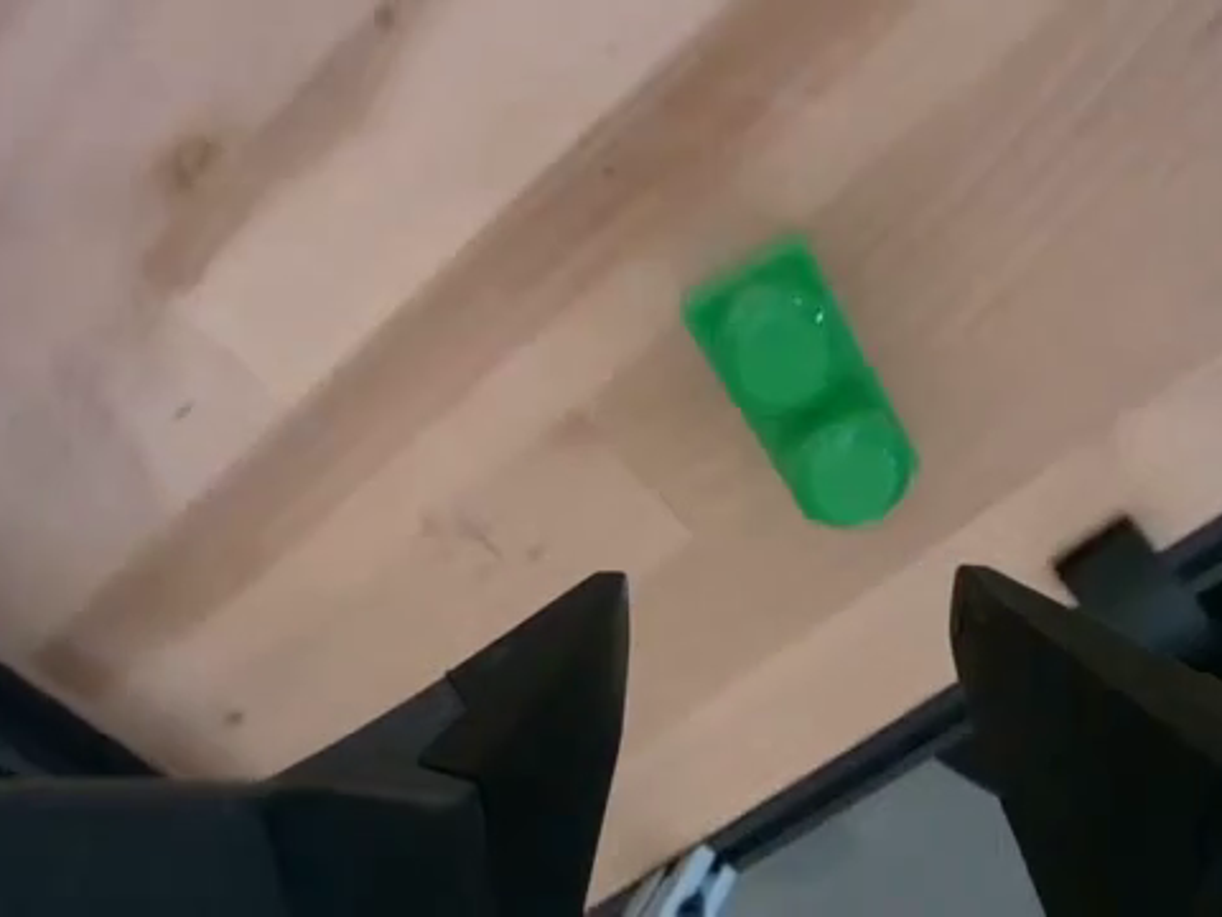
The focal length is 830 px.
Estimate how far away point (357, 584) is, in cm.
23.5
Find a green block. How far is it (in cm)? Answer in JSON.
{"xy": [765, 319], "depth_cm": 17.0}
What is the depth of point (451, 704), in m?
0.067
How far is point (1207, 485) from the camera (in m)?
0.233
